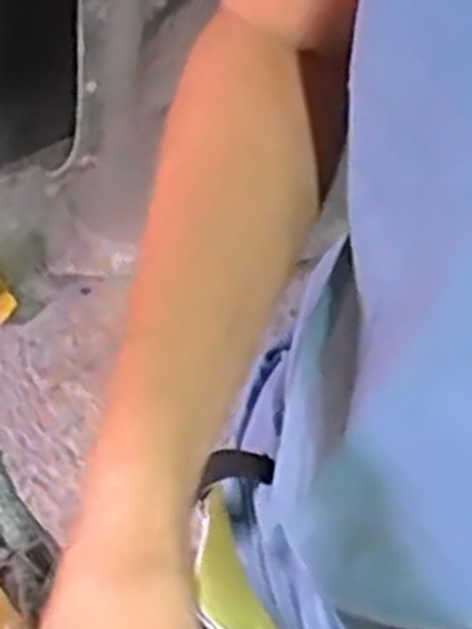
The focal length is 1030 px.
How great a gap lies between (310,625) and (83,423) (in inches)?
38.55

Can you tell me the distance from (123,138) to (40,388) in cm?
38.3

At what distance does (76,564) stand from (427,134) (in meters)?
0.180

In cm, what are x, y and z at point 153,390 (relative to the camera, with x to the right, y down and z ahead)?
(-3.0, 2.6, 36.6)

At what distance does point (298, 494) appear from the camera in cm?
43.9

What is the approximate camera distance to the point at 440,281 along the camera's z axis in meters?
0.317

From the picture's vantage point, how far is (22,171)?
1604 millimetres

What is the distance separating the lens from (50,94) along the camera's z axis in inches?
58.69

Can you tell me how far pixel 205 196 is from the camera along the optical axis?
397 mm

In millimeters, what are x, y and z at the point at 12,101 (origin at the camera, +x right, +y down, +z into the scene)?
(-319, -305, 1439)

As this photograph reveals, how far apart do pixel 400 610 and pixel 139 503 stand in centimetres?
11.1

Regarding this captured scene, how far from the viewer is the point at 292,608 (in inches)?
21.49

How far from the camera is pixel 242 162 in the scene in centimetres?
40.1

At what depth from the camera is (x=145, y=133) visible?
135.3 centimetres

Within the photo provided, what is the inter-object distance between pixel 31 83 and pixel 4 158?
14.5 cm

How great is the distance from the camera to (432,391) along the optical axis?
0.336 m

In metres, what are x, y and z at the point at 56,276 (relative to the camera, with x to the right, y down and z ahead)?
(-0.270, -0.058, 1.532)
